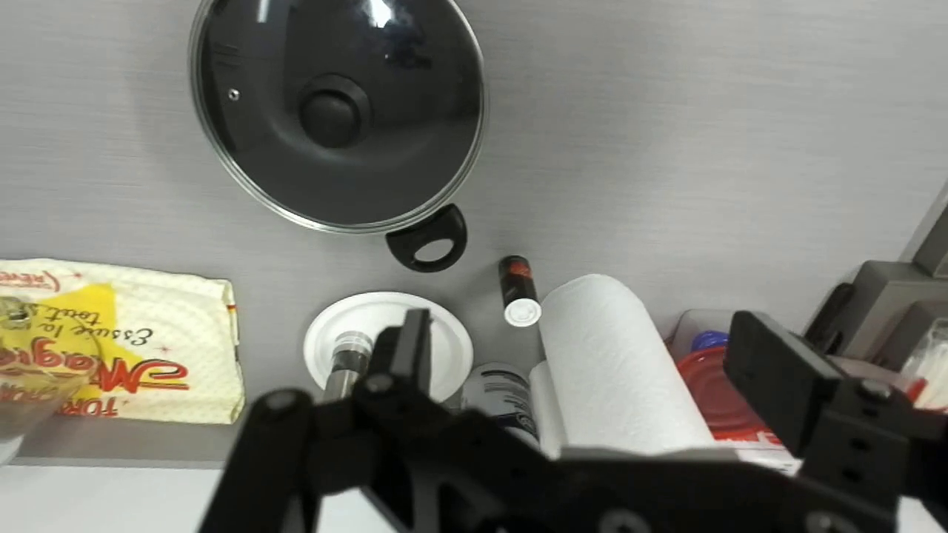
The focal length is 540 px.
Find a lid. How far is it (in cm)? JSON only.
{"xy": [341, 91], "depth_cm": 40.5}
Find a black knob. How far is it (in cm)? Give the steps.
Location: (330, 119)
Edges: (301, 119), (361, 119)
Apparent size = 361 - 301 = 60 px
Real size ≈ 4.6 cm
Depth = focal length × real size / apparent size = 540 × 4.6 / 60 = 41.4 cm
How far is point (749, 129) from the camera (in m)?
0.588
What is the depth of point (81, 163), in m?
0.583
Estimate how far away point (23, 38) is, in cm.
51.3
